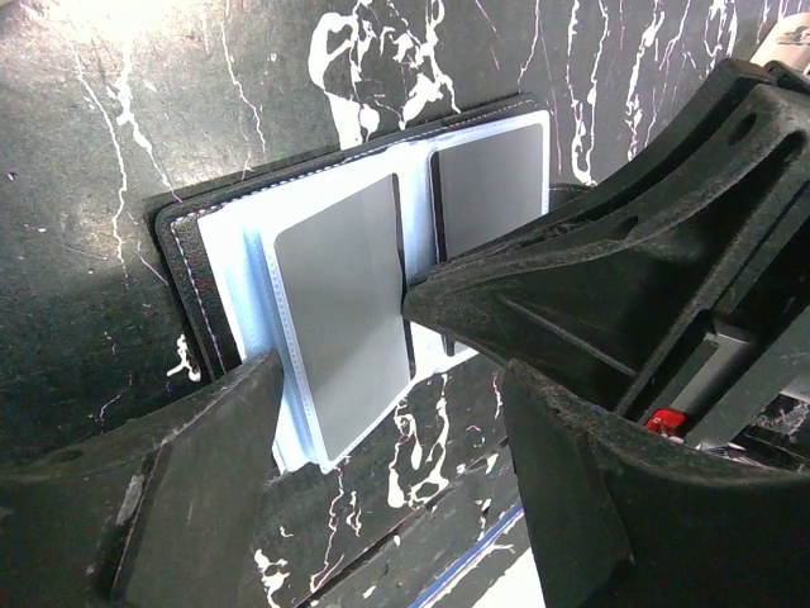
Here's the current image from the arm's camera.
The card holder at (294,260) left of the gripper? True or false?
true
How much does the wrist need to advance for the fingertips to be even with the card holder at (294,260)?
15 mm
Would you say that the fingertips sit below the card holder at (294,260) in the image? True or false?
true
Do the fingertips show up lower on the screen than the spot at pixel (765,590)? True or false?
false
